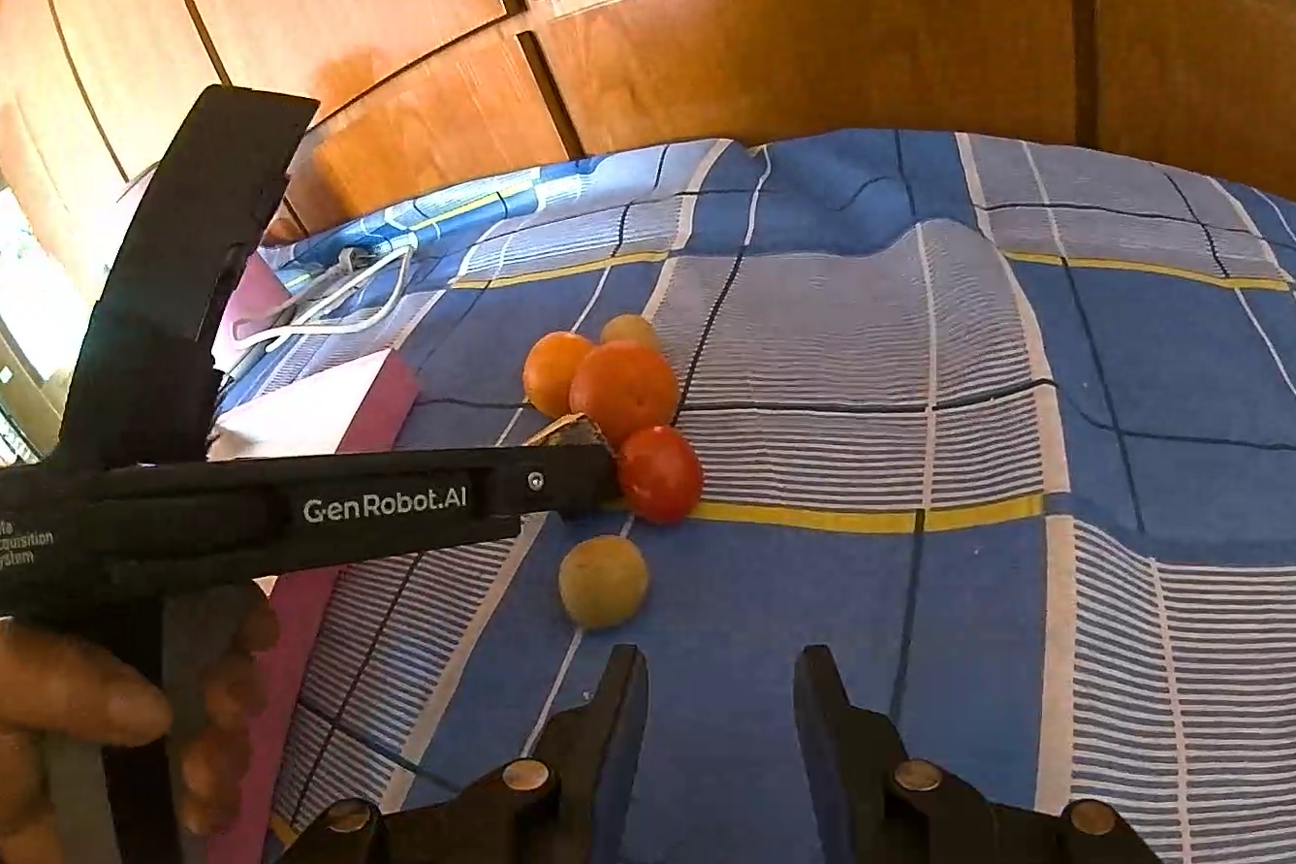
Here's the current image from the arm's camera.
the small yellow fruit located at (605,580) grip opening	3 cm
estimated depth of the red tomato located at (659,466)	18 cm
